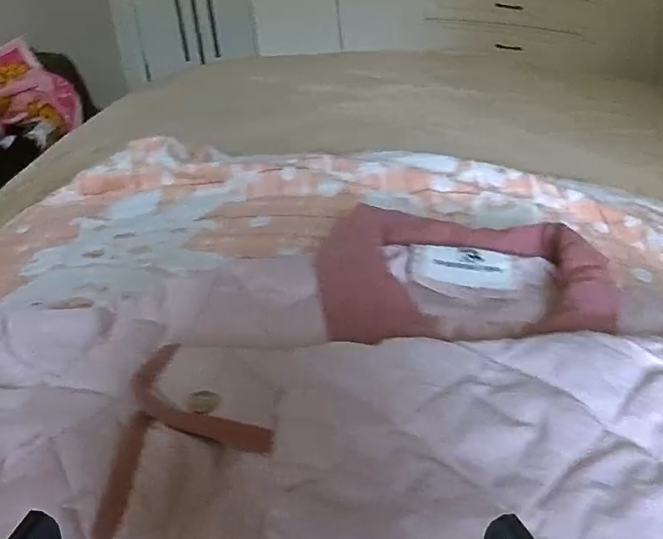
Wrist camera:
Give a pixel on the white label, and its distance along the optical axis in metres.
[463, 264], 0.401 metres
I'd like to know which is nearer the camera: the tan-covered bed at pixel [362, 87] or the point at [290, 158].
the point at [290, 158]
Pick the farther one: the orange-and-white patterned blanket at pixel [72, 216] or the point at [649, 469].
the orange-and-white patterned blanket at pixel [72, 216]
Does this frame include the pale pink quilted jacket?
yes
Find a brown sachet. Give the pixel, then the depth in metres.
brown sachet not found
